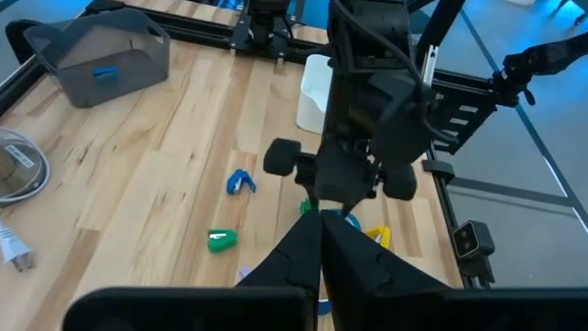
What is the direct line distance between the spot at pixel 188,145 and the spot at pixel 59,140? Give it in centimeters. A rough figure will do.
About 19 centimeters.
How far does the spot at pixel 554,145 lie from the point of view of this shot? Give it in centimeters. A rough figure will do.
About 221 centimeters.
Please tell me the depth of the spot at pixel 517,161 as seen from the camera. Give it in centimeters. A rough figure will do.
About 202 centimeters.
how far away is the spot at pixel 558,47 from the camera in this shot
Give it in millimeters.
About 649 millimeters.
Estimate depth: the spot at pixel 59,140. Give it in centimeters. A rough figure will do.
About 48 centimeters.
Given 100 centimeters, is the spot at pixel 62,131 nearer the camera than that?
Yep.
